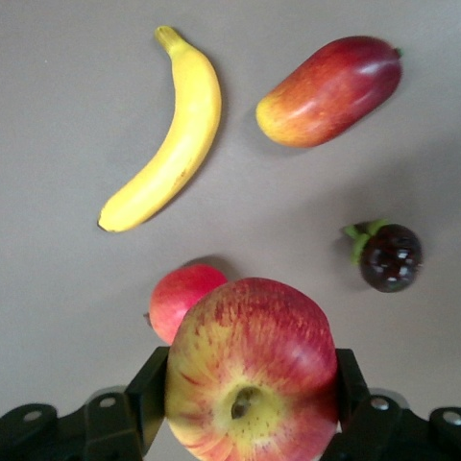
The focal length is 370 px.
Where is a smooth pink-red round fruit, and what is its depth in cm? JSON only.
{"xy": [181, 298], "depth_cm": 32.1}
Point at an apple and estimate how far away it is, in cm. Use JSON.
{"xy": [252, 370], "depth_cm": 12.7}
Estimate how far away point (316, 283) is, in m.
0.381
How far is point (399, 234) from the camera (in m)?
0.321
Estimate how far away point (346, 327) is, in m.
0.393
